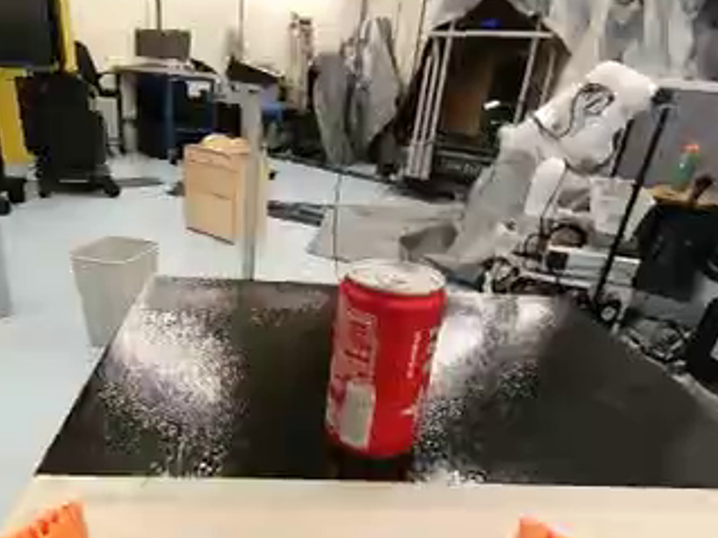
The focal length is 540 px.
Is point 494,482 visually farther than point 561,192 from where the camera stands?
No

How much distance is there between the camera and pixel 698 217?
264.7cm

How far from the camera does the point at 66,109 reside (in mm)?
4340

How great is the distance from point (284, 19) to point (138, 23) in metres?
2.143

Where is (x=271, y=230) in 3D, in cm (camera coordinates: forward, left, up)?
(420.3, 68.0, 26.7)

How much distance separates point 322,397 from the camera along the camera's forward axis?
373mm

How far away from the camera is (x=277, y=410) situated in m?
0.348

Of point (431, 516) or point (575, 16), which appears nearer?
point (431, 516)

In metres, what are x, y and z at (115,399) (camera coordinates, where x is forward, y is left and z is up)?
(0.337, 0.163, -0.085)

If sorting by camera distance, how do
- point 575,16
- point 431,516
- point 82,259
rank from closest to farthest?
point 431,516, point 82,259, point 575,16

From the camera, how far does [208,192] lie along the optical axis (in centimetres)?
366.3

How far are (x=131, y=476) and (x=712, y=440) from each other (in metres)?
0.384

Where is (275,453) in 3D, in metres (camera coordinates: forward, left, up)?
(0.302, 0.050, -0.109)

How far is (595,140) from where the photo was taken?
7.463 feet

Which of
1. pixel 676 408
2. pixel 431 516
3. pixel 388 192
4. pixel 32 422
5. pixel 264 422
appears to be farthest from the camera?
pixel 388 192

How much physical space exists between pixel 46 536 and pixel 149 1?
7.626m

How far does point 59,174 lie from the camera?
4.474 m

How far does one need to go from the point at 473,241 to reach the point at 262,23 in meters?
5.864

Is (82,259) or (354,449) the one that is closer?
(354,449)

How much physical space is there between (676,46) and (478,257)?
1515 millimetres

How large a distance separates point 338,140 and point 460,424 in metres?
7.908

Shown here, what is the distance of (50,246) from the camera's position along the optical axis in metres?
3.242

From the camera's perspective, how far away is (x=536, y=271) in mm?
2342
